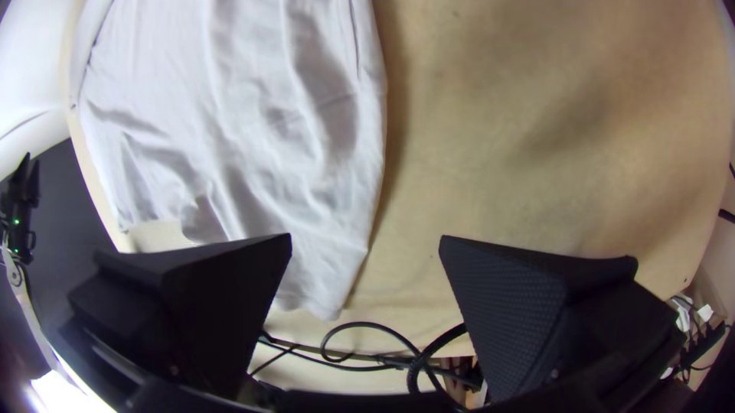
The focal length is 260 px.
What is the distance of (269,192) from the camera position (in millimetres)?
184

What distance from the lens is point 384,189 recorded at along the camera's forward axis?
156mm

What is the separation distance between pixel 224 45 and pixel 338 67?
0.086 m

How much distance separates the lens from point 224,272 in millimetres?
62

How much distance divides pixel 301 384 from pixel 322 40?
1.820ft

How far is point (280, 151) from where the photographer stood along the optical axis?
0.546 ft

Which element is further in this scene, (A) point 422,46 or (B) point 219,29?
(B) point 219,29

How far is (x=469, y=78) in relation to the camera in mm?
117

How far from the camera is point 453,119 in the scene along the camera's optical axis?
128 mm

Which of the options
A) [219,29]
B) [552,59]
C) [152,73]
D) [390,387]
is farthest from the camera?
[390,387]

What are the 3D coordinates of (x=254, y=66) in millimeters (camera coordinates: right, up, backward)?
(-70, 68, -145)

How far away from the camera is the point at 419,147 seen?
140mm

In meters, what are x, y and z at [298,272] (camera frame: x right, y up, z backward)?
(-0.059, -0.086, -0.214)

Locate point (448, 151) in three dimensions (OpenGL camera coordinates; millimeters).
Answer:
(44, 12, -136)

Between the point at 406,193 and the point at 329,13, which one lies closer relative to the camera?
the point at 329,13

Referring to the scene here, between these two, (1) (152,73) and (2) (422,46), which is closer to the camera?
(2) (422,46)

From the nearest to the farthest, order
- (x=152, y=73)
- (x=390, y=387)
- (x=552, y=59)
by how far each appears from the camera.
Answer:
(x=552, y=59) < (x=152, y=73) < (x=390, y=387)

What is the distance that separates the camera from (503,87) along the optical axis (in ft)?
0.372

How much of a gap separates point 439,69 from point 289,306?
0.826ft

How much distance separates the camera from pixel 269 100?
6.01 inches

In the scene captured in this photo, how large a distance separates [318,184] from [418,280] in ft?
0.326

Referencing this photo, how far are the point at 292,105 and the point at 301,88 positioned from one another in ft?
0.043

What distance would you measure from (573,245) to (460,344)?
0.142 m
